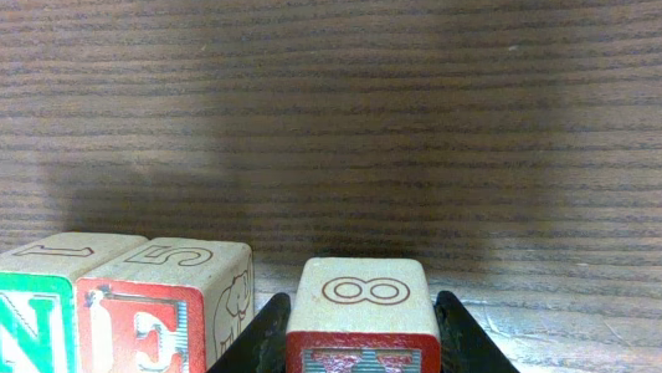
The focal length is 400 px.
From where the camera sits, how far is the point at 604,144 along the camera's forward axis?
0.10 m

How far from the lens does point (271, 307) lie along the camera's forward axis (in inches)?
3.41

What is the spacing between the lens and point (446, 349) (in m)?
0.07

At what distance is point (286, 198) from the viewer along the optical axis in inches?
4.37

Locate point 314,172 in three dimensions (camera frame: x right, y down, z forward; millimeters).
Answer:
(-4, -4, 108)

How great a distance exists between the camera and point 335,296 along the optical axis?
8.5cm

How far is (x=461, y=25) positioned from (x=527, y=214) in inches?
1.99

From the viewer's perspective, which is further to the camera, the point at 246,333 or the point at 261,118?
the point at 261,118

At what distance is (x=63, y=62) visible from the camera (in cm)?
11.5

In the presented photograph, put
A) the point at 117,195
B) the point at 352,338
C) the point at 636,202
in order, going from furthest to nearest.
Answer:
the point at 117,195 → the point at 636,202 → the point at 352,338

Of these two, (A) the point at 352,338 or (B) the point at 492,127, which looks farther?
(B) the point at 492,127

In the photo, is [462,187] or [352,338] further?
[462,187]

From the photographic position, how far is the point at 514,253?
0.339 feet

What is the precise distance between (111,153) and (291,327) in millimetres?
77

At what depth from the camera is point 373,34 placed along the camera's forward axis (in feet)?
0.33

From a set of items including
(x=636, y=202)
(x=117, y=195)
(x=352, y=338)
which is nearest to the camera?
(x=352, y=338)

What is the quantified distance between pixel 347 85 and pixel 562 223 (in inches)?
2.58

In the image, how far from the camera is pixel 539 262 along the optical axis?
0.10 metres

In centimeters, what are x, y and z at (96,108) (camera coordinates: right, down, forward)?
(-6.6, -2.2, 11.6)

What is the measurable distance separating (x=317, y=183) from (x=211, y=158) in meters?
0.03

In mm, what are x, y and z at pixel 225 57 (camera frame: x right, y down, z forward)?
(-28, -34, 107)

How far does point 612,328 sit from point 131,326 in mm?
119

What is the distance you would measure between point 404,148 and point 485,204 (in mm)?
25
